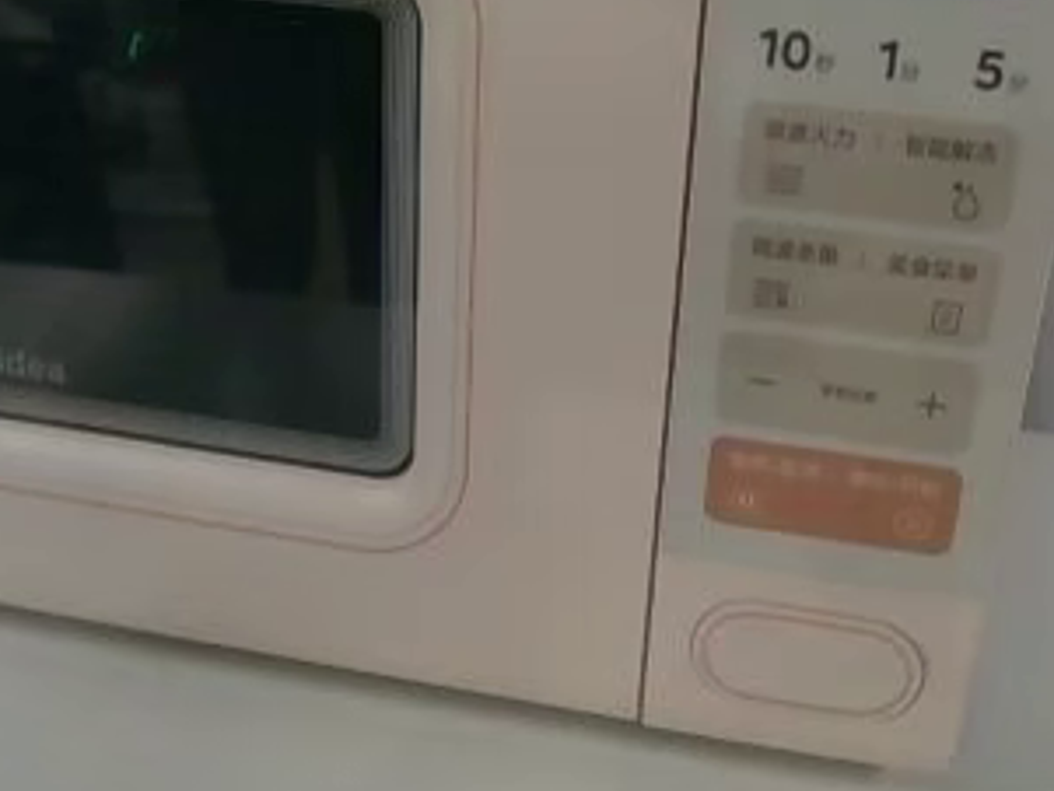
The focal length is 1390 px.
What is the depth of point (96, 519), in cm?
37.4
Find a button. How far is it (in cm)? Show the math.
Location: (803, 659)
Edges: (696, 647), (922, 675)
Span in pixels = sqrt((922 - 696)**2 + (675 - 647)**2) = 228 px
Actual span ~ 5.6 cm
Depth = focal length * actual span / span in pixels = 1390 * 5.6 / 228 = 34.1 cm
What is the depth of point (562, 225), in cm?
31.6
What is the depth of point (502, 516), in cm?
34.8
